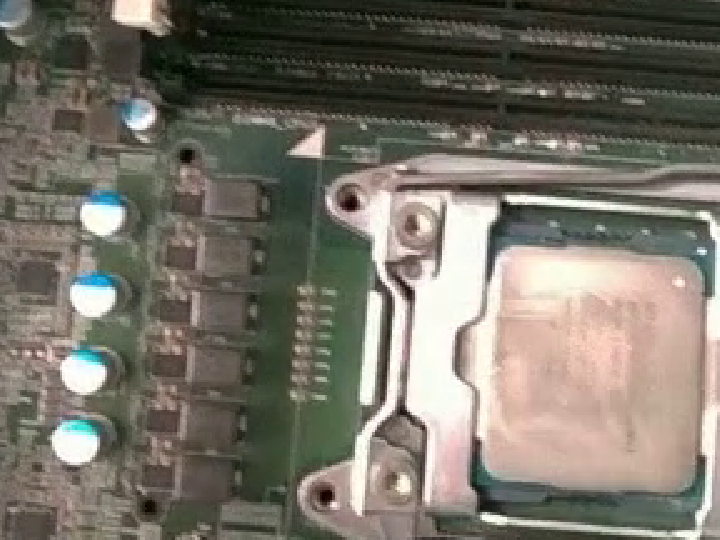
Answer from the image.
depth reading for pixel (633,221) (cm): 18.7
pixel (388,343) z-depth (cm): 18.4
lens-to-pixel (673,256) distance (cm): 18.4
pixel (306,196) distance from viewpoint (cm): 19.0
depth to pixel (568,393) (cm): 17.9
